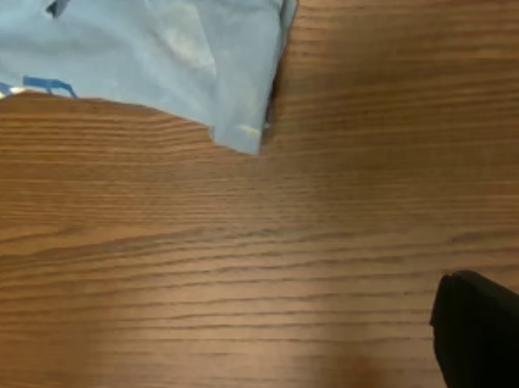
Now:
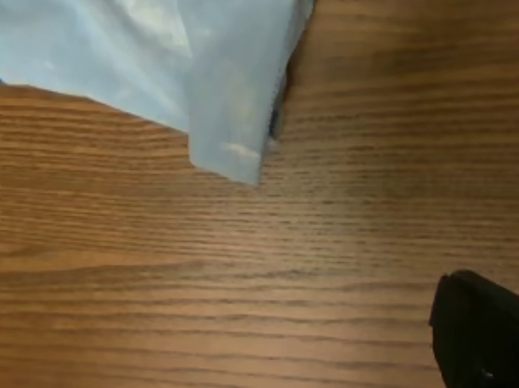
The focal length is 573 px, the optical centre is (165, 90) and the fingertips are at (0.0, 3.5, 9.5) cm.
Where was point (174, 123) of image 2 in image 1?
[200, 118]
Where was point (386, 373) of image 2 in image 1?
[329, 301]
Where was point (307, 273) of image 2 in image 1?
[274, 230]
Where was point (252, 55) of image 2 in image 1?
[254, 67]
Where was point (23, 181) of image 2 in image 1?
[69, 176]
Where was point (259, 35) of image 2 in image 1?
[258, 55]
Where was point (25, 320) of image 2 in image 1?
[62, 288]
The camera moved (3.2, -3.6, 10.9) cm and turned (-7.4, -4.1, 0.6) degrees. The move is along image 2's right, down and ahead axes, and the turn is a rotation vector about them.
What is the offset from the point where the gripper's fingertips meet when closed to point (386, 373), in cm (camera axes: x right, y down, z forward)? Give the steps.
Match in image 1: (329, 301)
Lens distortion: small
Without the rotation = (329, 301) rotated by (7.4, 4.1, -0.6) degrees = (369, 222)
Shift in y = 222 − 373 = -151 px
Pixels from centre = 222 − 90 = 132 px
Depth = (focal length × move down − pixels from centre × move ahead) ÷ shift = (573 × (-3.6) − 132 × 10.9) ÷ (-151) = (-2062.8 − 1438.8) ÷ (-151) = -3501.6 ÷ (-151) = 23.2 cm
Right of the camera ≈ 9.0 cm
Down from the camera ≈ 11.6 cm
Offset = (right, down, depth) − fingertips = (9.0, 11.6, 23.2) − (0.0, 3.5, 9.5) = (9.0, 8.1, 13.7) cm
Between the fingers? no
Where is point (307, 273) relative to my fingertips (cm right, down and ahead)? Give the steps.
Match in image 1: (274, 230)
Lens distortion: small
Without the rotation = (274, 230) rotated by (7.4, 4.1, -0.6) degrees = (315, 154)
Shift in y = 154 − 273 = -119 px
Pixels from centre = 154 − 90 = 64 px
Depth = (focal length × move down − pixels from centre × move ahead) ÷ shift = (573 × (-3.6) − 64 × 10.9) ÷ (-119) = (-2062.8 − 697.6) ÷ (-119) = -2760.4 ÷ (-119) = 23.2 cm
Right of the camera = (x − centre x) × depth ÷ focal length = (307 − 165) × 23.2 ÷ 573 = 5.7 cm
Down from the camera = (y − centre y) × depth ÷ focal length = (273 − 90) × 23.2 ÷ 573 = 7.4 cm
Offset = (right, down, depth) − fingertips = (5.7, 7.4, 23.2) − (0.0, 3.5, 9.5) = (5.7, 3.9, 13.7) cm
Between the fingers? no
